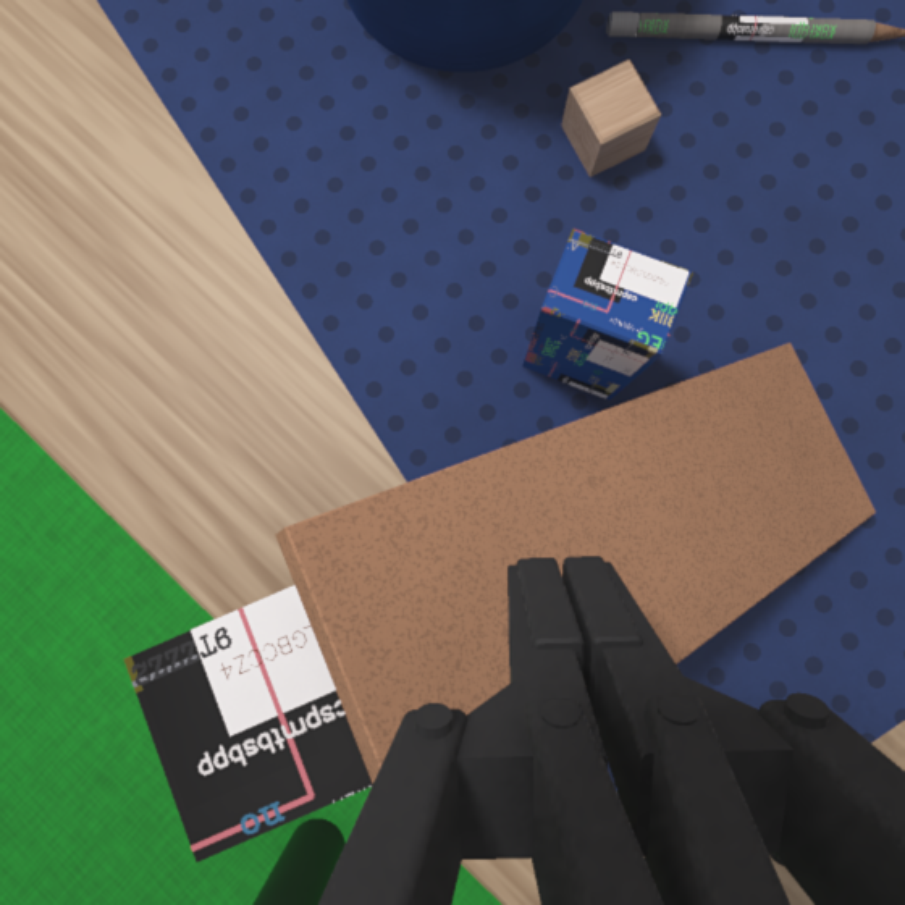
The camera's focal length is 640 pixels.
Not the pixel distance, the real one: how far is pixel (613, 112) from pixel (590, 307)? around 0.101 meters
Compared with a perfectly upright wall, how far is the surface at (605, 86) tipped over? around 90 deg
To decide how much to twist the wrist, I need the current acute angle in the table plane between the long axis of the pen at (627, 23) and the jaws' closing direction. around 5 deg
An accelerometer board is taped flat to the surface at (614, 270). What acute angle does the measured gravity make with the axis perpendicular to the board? around 0 deg
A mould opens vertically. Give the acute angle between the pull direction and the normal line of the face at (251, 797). around 0 deg
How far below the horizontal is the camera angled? around 84 deg
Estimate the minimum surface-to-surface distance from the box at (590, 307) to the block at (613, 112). around 0.056 meters
